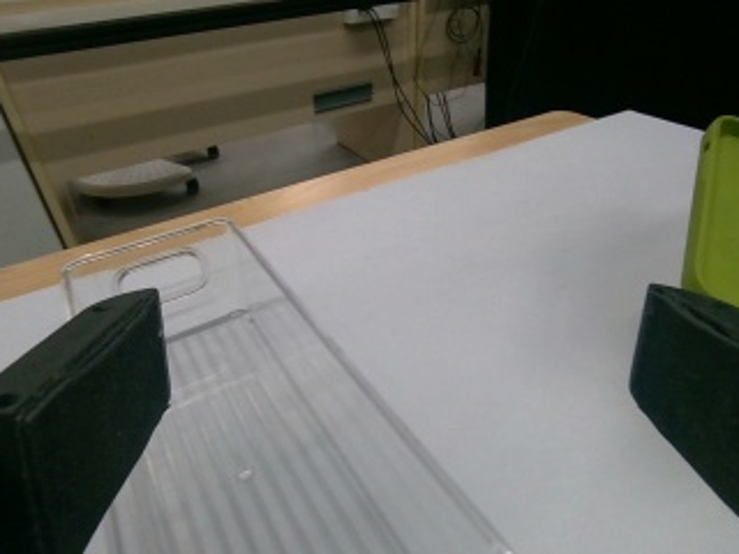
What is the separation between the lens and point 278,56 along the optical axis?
141.1 cm

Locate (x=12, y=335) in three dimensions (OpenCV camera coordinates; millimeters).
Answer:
(-247, 41, 334)

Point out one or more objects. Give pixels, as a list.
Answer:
- clear tray (239, 416)

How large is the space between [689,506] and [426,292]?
192 millimetres

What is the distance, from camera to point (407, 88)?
1693 millimetres

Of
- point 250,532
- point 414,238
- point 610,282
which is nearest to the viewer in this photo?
point 250,532

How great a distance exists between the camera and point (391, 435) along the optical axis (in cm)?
18.1

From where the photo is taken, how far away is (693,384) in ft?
0.261

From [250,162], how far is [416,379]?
1961mm

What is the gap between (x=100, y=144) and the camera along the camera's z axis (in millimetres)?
1280

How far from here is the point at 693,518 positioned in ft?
0.733

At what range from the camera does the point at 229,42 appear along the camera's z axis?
1325mm

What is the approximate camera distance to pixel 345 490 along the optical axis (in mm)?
236

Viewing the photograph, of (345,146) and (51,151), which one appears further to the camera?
(345,146)

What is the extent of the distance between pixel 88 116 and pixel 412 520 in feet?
4.439

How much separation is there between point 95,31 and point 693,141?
0.972 meters

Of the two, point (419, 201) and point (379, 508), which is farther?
point (419, 201)

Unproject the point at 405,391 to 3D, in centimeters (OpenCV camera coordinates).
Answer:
(2.0, 6.5, 28.8)
